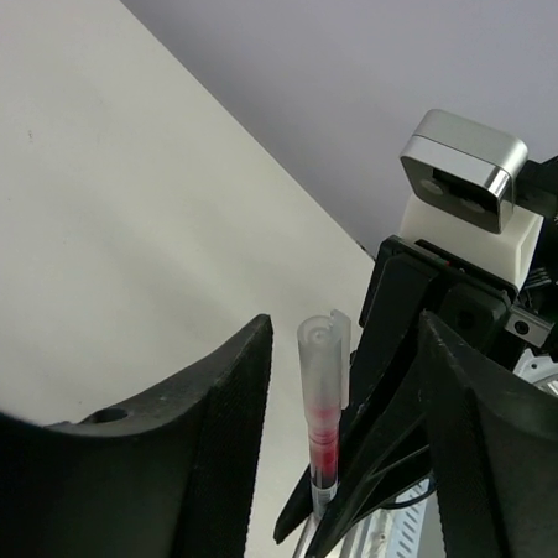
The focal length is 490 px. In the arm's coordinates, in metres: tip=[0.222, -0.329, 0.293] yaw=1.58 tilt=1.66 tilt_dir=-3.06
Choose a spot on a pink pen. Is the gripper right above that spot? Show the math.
Pink pen: at (324, 335)
Spot straight below the gripper: (53, 546)
Gap right in the image ≈ -0.013 m, ignoring height (the point only appears right of the landing spot because of the viewpoint)
Gap up in the image ≈ -0.017 m, ignoring height (the point only appears above the landing spot because of the viewpoint)
Image right, in the arm's axes = (cos(yaw), sin(yaw)) = (cos(1.58), sin(1.58)) = (-0.009, 1.000)
Image up, in the arm's axes = (-sin(yaw), cos(yaw)) = (-1.000, -0.009)
Move = gap right · image right + gap up · image up = -0.013 · (-0.009, 1.000) + (-0.017) · (-1.000, -0.009) = (0.017, -0.013) m
Target = tip + move = (0.222, -0.329) + (0.017, -0.013) = (0.239, -0.342) m
Length of the move = √(0.017² + (-0.013)²) = 0.021 m
Lined up (within 0.02 m)? 0.021 ≥ 0.02, so no
